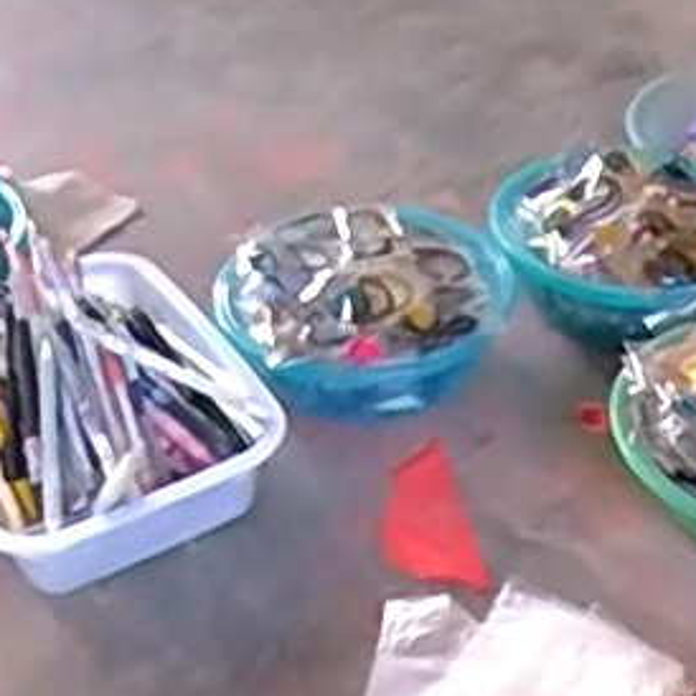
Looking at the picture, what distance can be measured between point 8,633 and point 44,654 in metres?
0.03

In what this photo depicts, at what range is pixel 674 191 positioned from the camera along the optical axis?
3.778ft

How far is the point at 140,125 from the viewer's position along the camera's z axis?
60.17 inches

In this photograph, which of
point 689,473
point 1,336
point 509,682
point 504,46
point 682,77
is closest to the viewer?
point 509,682

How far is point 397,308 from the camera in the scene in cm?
102.8

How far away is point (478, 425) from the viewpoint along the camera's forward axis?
1.06m

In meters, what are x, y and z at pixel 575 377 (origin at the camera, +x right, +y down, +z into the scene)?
(0.174, 0.022, 1.081)

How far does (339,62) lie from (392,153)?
27.7cm

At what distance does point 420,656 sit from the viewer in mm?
857

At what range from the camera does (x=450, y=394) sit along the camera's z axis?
108.6 cm

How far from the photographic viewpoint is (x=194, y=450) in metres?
0.98

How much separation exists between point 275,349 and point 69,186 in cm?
47.4

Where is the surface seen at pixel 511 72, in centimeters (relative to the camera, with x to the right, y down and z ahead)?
(17.8, -30.0, 153.0)

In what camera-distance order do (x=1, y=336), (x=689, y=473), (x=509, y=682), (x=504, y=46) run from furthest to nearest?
(x=504, y=46) > (x=1, y=336) > (x=689, y=473) > (x=509, y=682)

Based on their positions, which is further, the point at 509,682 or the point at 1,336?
the point at 1,336

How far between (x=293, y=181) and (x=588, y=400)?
43.0 cm

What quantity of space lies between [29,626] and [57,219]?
0.54m

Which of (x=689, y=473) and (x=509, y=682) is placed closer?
(x=509, y=682)

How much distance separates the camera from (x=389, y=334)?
1.01 metres

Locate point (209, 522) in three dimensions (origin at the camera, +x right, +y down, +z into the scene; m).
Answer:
(-0.094, 0.118, 0.988)

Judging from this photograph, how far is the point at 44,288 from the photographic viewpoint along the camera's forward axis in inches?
41.26

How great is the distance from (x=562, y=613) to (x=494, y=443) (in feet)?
0.66
